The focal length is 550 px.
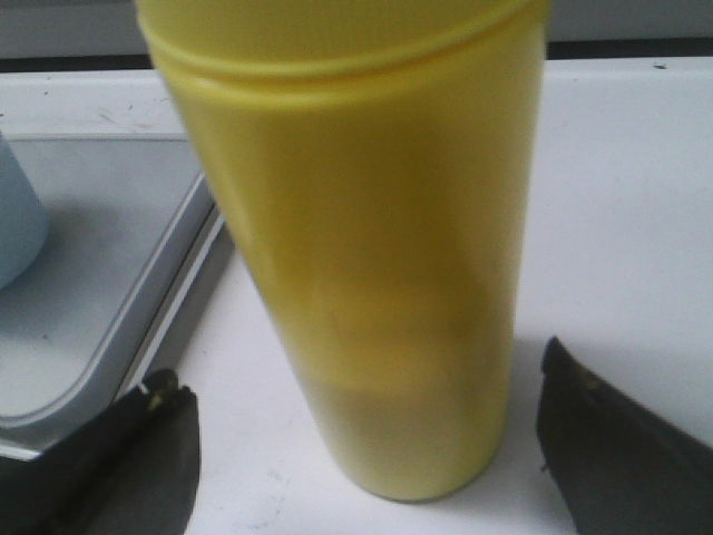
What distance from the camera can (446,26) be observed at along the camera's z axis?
2.68 inches

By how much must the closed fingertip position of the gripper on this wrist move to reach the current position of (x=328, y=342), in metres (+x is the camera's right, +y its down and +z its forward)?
(-0.008, -0.014, -0.006)

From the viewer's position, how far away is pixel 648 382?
0.614 feet

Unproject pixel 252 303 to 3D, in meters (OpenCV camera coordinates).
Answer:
(-0.043, 0.021, 0.236)

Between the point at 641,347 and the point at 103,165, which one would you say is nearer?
the point at 641,347

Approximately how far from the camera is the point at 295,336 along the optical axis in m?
0.12

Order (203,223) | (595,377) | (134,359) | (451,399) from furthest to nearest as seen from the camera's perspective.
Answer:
(203,223), (134,359), (451,399), (595,377)

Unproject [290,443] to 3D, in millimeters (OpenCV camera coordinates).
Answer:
(-22, 65, 190)

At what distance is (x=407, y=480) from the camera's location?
0.510 ft

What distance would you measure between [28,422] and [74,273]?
6.0 cm

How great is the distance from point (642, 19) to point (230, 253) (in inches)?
10.17

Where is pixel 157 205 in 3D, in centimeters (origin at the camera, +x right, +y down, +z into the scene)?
(-8.3, -2.1, 23.3)

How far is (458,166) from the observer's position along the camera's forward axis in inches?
3.27

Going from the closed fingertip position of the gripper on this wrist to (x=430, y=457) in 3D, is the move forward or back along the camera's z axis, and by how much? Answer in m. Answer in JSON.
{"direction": "forward", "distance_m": 0.030}

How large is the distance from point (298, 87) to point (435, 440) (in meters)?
0.10

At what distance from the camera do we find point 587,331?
0.20 metres

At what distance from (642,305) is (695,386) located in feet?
0.12

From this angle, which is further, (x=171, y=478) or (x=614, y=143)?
(x=614, y=143)

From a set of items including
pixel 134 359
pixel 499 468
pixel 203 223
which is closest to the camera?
pixel 499 468

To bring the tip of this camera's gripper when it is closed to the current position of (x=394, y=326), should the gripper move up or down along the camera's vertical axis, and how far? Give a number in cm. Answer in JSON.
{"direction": "up", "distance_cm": 1.8}

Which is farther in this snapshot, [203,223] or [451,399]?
[203,223]

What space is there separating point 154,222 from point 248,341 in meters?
0.06

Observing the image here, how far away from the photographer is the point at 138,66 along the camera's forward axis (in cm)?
40.4

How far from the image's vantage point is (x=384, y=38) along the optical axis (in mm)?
66

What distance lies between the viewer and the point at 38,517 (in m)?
0.07

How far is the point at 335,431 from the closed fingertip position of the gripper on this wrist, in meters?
0.04

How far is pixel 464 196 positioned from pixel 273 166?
31 mm
